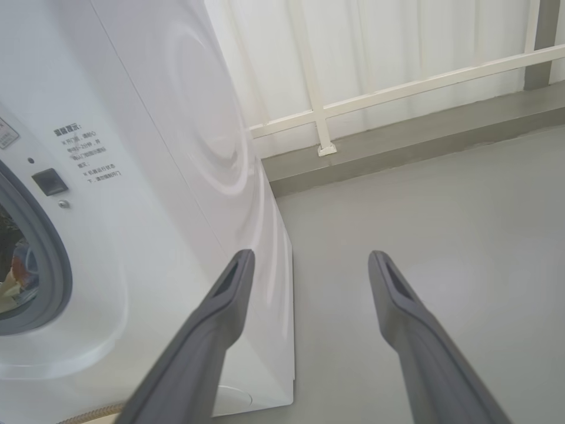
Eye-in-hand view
From the viewpoint, the point at 417,16 is farther than the point at 401,323 by approximately 95.7 centimeters.
From the camera's viewpoint, the farther of the point at 399,109 and the point at 394,242 is the point at 399,109.
The z-distance from the camera to the point at 513,181 is 81.4 centimeters.
The camera is separated from the pale railing at pixel 426,77 by 112.2 centimeters.
The z-distance from the camera to the point at 385,356 is 50.2 centimeters.
The segment joining the pale railing at pixel 426,77 and the point at 90,140 has a length of 122.8 centimeters.
A string stretched from the point at 385,356 to the point at 513,181 would measure 68.6 centimeters.
The z-distance from the camera to the point at 90,140 is 23.1 centimeters.
